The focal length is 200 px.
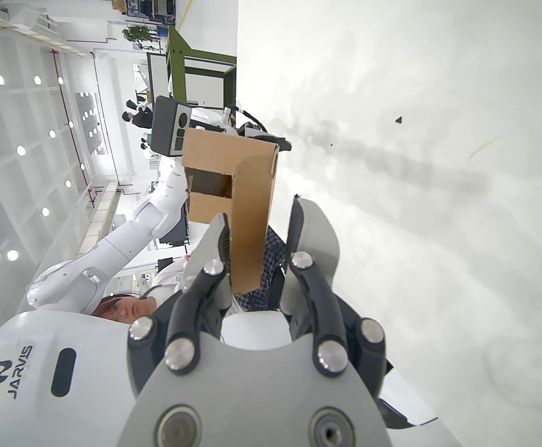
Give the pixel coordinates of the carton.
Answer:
(210, 147)

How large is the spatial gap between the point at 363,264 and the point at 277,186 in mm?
273

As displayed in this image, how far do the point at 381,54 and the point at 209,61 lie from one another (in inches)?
32.93

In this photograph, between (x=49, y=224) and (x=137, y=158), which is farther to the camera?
(x=137, y=158)

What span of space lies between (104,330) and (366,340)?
0.452 meters

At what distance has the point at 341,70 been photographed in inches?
11.25

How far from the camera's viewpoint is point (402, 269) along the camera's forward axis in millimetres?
252

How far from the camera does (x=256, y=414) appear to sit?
44 millimetres

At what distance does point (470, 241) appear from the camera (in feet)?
0.592

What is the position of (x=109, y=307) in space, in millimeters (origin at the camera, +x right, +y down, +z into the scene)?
(-598, 362, 725)

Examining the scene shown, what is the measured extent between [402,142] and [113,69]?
23.155ft

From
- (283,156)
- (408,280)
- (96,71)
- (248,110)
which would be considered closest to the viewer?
(408,280)

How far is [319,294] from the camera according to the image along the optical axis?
2.82 inches

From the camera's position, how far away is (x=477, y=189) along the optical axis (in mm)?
171

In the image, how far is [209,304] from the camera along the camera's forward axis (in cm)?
7.2

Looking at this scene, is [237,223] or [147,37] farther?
[147,37]

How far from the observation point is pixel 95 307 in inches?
17.82

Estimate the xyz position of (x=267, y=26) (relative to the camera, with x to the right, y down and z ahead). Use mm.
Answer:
(1, -411, 424)
